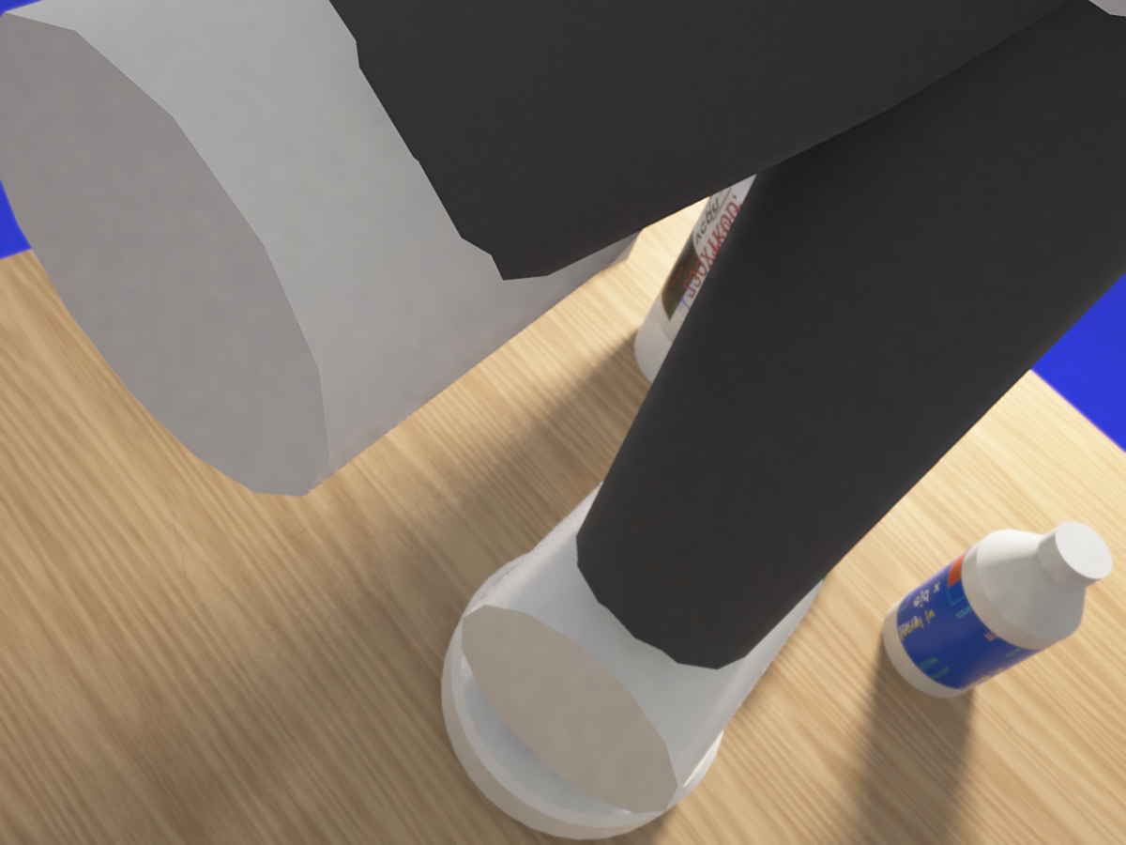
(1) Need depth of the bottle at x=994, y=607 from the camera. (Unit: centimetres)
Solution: 47
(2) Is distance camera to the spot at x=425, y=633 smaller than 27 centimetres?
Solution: no
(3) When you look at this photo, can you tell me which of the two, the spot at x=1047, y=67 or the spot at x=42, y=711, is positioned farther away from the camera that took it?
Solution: spot at x=42, y=711
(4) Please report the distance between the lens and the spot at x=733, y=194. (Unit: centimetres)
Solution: 50
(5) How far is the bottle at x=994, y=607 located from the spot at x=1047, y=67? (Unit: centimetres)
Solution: 37
